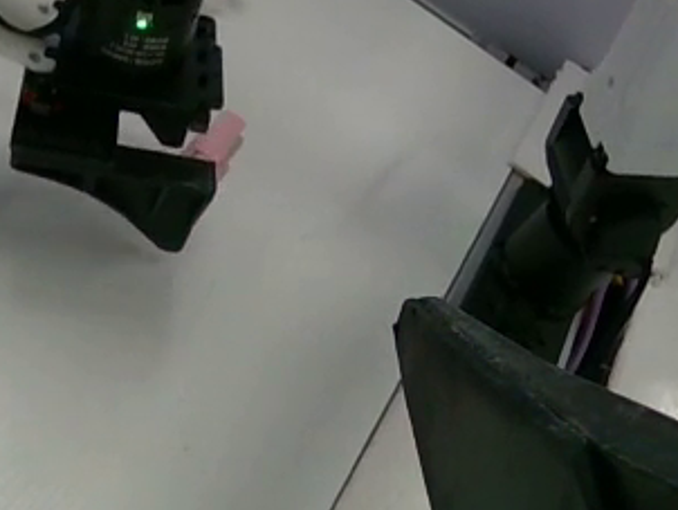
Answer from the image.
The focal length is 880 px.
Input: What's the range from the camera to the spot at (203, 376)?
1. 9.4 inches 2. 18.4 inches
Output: 2
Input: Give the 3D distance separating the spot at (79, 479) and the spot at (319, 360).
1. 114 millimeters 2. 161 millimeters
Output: 2
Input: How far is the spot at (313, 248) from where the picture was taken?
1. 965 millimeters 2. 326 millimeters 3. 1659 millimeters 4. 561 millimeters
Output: 4
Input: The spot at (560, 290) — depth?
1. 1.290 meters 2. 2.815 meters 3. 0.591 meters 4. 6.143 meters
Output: 3
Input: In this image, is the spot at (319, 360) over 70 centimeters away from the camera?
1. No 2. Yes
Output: 1
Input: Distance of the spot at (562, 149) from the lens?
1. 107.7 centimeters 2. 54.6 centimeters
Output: 2
